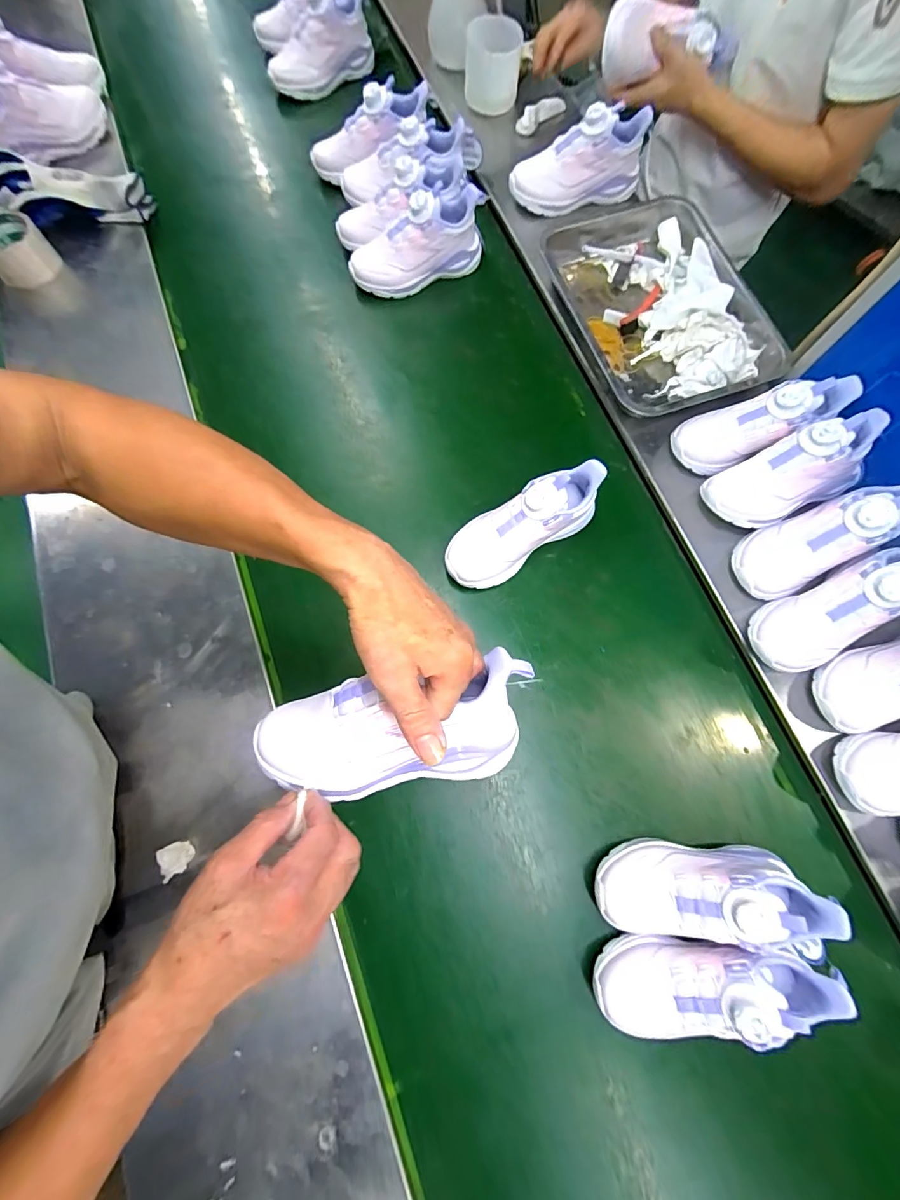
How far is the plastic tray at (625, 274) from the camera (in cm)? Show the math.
Opposite edges: (607, 214), (715, 399)
Physical span across the line of sight ≈ 31.7 cm
Apparent span = sqrt((715 - 607)^2 + (399 - 214)^2) = 214 px
Focal length ≈ 450 px
Depth = focal length * physical span / apparent span = 450 * 31.7 / 214 = 66.7 cm
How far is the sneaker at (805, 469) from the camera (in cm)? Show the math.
Opposite edges: (708, 510), (889, 416)
Physical span across the line of sight ≈ 25.0 cm
Apparent span = sqrt((889 - 708)^2 + (510 - 416)^2) = 204 px
Depth = focal length * physical span / apparent span = 450 * 25.0 / 204 = 55.1 cm
